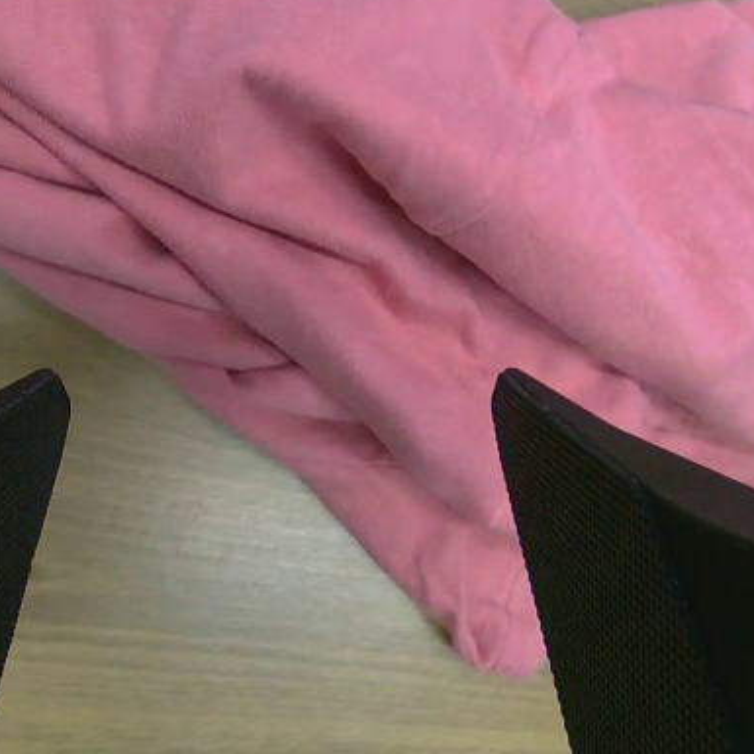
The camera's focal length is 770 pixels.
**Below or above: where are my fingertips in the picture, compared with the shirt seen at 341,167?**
below

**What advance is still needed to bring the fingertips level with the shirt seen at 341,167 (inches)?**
2.0in

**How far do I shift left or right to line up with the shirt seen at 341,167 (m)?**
0.014m right

